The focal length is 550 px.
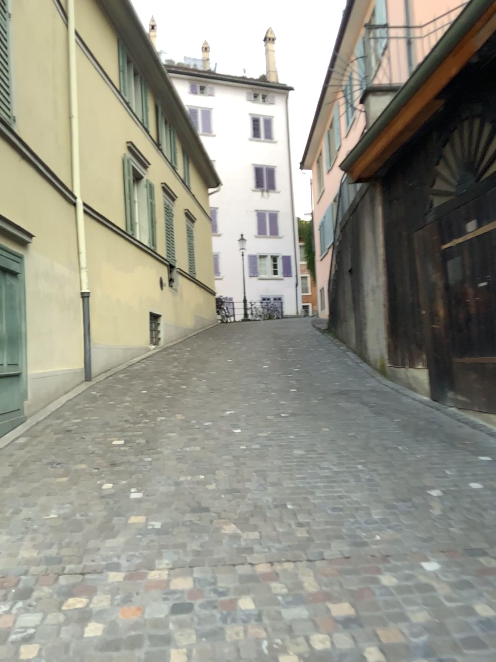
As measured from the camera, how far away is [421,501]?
3576mm

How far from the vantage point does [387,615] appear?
2328 mm

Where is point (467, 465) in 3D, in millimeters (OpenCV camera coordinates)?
(1707, 1064, 4281)

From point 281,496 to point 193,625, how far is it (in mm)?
1488

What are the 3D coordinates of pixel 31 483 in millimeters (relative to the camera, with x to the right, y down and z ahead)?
(-1582, 1120, 3979)

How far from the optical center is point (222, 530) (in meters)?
3.19

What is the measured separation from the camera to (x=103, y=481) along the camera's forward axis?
13.2 feet

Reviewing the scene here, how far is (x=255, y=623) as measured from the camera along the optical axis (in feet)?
7.56

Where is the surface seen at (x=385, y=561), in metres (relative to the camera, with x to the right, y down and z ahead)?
(0.69, 1.18, 2.79)

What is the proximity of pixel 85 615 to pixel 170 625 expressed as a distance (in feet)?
1.27

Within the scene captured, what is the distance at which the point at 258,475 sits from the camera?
4133 mm

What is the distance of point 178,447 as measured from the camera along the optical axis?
4883 millimetres

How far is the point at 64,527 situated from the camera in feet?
10.6

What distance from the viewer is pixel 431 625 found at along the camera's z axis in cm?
226
